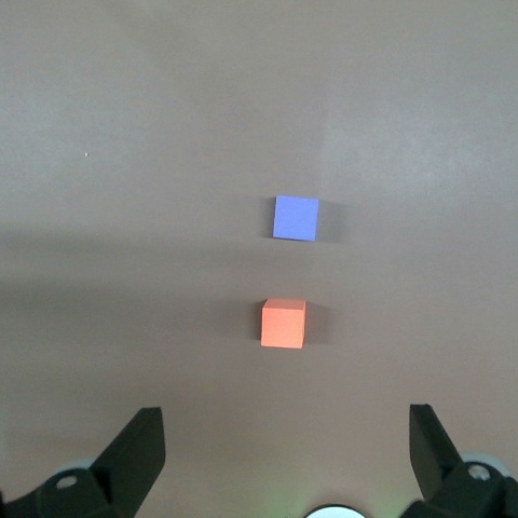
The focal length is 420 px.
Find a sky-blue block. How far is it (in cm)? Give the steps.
Pixel: (296, 213)
Opposite edges: (274, 216), (316, 220)
Size in pixels = sqrt((316 - 274)^2 + (220 - 216)^2) = 42 px
Physical size: about 6.0 cm
Depth = focal length * physical size / size in pixels = 420 * 6.0 / 42 = 60.0 cm
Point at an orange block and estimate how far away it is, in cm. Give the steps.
Pixel: (282, 313)
Opposite edges: (282, 346), (284, 299)
Size in pixels = sqrt((284 - 282)^2 + (346 - 299)^2) = 47 px
Physical size: about 7.3 cm
Depth = focal length * physical size / size in pixels = 420 * 7.3 / 47 = 65.2 cm
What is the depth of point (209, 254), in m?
0.672
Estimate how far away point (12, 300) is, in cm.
69.4
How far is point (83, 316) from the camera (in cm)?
69.5
